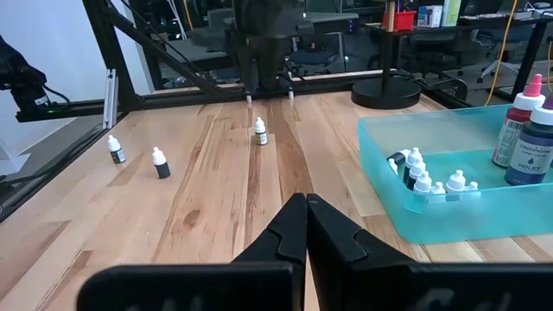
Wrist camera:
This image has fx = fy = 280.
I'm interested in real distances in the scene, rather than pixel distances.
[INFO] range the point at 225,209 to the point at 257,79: 21.2 cm.
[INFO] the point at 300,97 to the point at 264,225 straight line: 47.4 cm.
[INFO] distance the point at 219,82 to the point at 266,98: 16.4 cm.
